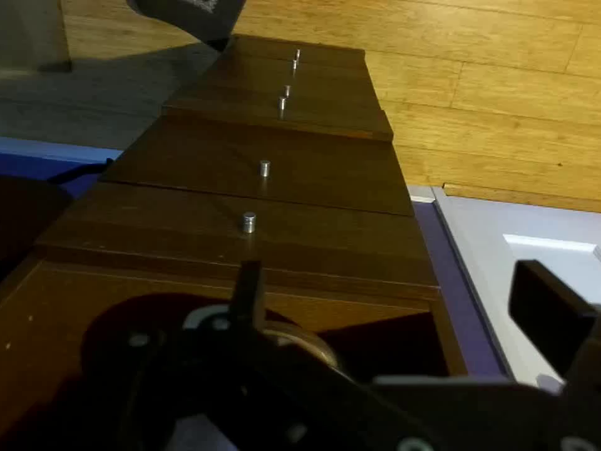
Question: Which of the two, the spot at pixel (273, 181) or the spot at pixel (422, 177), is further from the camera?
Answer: It's the spot at pixel (422, 177).

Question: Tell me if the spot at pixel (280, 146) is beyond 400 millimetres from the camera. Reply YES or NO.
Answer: YES.

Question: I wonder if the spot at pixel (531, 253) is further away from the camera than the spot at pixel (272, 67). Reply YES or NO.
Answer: YES.

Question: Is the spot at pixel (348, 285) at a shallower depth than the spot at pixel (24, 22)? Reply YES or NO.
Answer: YES.

